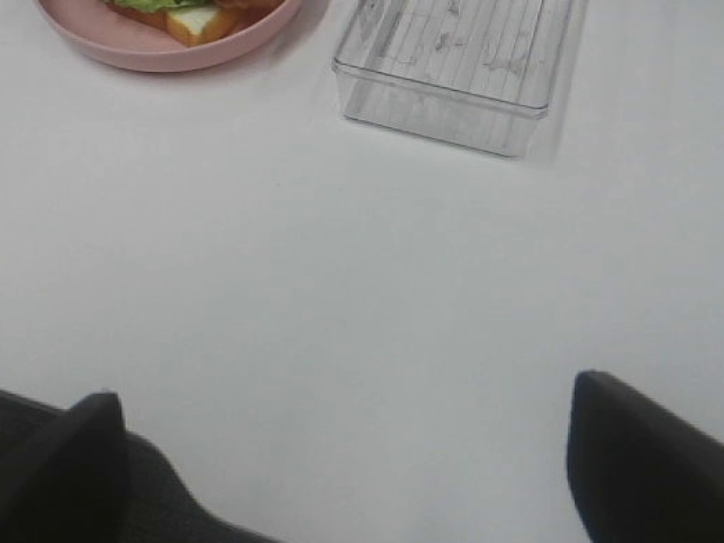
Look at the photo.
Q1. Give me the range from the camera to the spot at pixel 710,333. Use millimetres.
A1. 385mm

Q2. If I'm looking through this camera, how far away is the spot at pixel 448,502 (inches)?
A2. 13.2in

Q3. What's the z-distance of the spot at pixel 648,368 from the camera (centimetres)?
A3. 37.4cm

